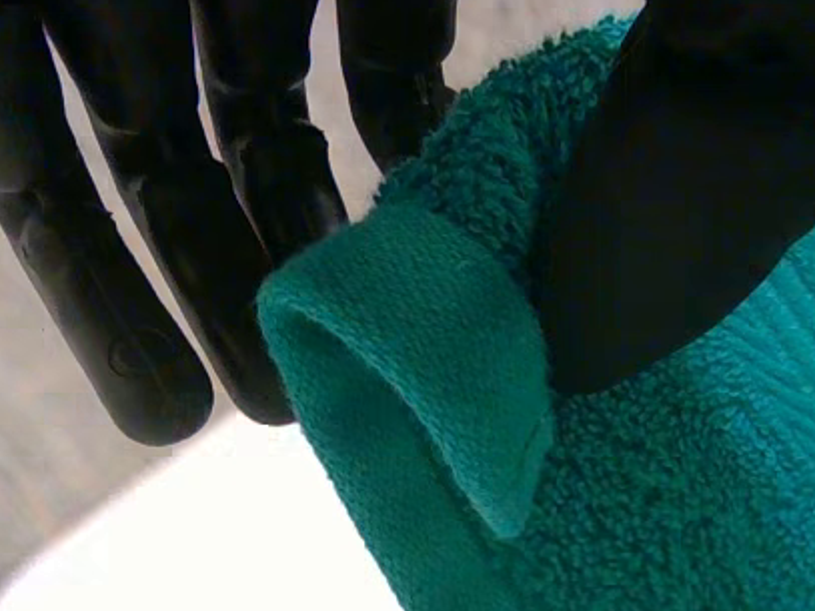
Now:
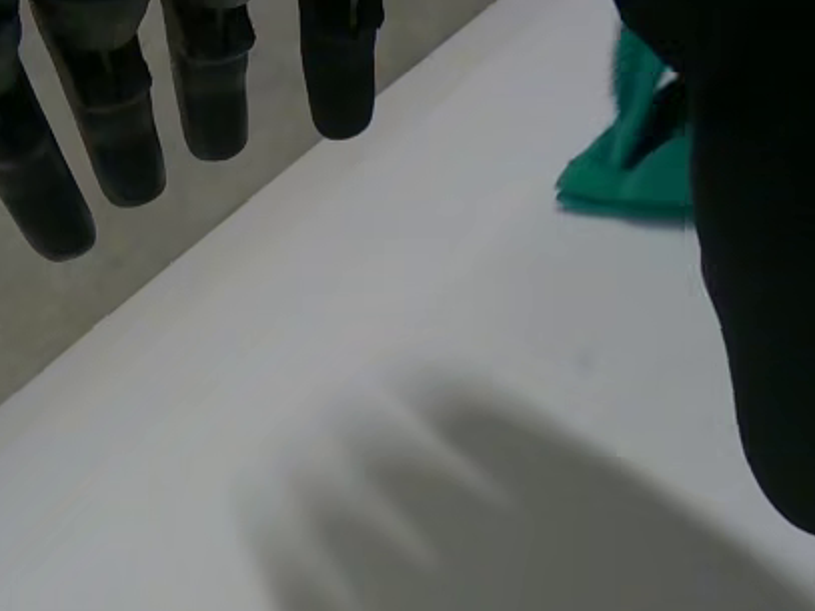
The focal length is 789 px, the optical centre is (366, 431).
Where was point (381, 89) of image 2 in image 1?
hidden
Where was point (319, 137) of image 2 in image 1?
hidden
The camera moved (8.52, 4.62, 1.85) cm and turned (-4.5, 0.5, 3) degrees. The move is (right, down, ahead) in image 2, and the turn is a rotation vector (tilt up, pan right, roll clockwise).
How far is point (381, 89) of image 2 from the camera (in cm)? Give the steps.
In image 1: hidden, so can't triangulate
Estimated depth: about 69.1 cm
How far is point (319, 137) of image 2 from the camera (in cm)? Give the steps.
In image 1: hidden, so can't triangulate
Estimated depth: about 68.6 cm
